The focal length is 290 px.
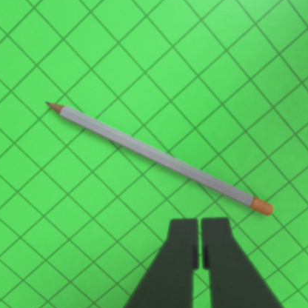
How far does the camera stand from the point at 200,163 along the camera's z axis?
159mm

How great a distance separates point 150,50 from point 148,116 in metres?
0.034

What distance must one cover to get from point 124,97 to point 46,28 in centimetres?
5.0

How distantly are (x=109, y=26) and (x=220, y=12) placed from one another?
0.187ft

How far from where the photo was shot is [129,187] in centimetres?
16.8

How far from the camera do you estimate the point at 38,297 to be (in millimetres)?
192

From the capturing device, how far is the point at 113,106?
159mm

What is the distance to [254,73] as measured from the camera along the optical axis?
14.4 centimetres

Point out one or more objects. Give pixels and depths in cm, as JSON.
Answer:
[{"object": "pencil", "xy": [161, 157], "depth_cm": 15.5}]

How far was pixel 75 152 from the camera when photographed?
16.8cm

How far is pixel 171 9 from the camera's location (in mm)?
144

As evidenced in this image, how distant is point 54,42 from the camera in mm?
156

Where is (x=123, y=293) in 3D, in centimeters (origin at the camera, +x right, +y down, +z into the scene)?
(-1.8, 8.5, 18.4)

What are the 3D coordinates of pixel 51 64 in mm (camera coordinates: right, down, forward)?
(-52, -47, 159)
